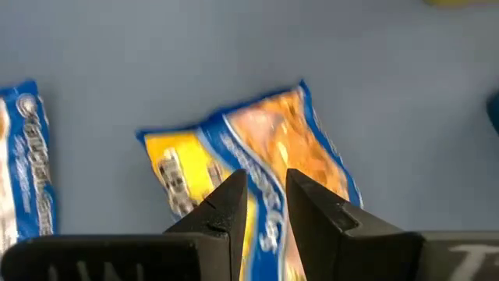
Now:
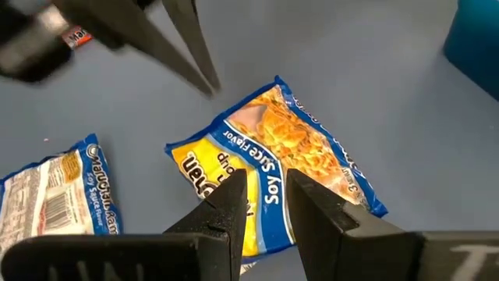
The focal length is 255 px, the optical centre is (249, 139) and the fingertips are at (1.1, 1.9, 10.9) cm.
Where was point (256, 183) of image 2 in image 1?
[253, 218]
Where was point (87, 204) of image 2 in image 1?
[10, 180]
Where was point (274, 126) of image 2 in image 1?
[289, 148]
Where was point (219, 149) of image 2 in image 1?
[211, 156]
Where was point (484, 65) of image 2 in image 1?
out of view
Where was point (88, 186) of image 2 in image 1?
[14, 154]
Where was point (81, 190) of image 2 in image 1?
[2, 158]
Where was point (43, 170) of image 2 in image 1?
out of view
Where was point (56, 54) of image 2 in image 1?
out of view
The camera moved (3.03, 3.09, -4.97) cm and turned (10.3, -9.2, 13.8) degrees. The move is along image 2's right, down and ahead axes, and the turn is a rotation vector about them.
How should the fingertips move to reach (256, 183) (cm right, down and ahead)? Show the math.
In image 1: (253, 218)
Lens distortion: small
Without the rotation = (253, 218) rotated by (-10.3, 9.2, -13.8) degrees = (323, 265)
Shift in y = 265 − 183 = 82 px
Pixels from centre = 265 − 139 = 126 px
Depth = (focal length × move down − pixels from centre × move ahead) ÷ shift = (255 × 3.09 − 126 × (-4.97)) ÷ 82 = (787.95 − (-626.22)) ÷ 82 = 1414.17 ÷ 82 = 17.2 cm
Right of the camera = (x − centre x) × depth ÷ focal length = (256 − 249) × 17.2 ÷ 255 = 0.5 cm
Down from the camera = (y − centre y) × depth ÷ focal length = (183 − 139) × 17.2 ÷ 255 = 3.0 cm
Offset = (right, down, depth) − fingertips = (0.5, 3.0, 17.2) − (1.1, 1.9, 10.9) = (-0.6, 1.1, 6.3) cm
Between the fingers? no
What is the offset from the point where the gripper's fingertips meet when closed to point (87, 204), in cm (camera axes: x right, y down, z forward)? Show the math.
In image 1: (10, 180)
Lens distortion: small
Without the rotation = (10, 180) rotated by (-10.3, 9.2, -13.8) degrees = (86, 269)
Shift in y = 269 − 204 = 65 px
Pixels from centre = 269 − 139 = 130 px
Depth = (focal length × move down − pixels from centre × move ahead) ÷ shift = (255 × 3.09 − 130 × (-4.97)) ÷ 65 = (787.95 − (-646.1)) ÷ 65 = 1434.05 ÷ 65 = 22.1 cm
Right of the camera ≈ -14.2 cm
Down from the camera ≈ 5.7 cm
Offset = (right, down, depth) − fingertips = (-14.2, 5.7, 22.1) − (1.1, 1.9, 10.9) = (-15.3, 3.8, 11.2) cm
Between the fingers? no
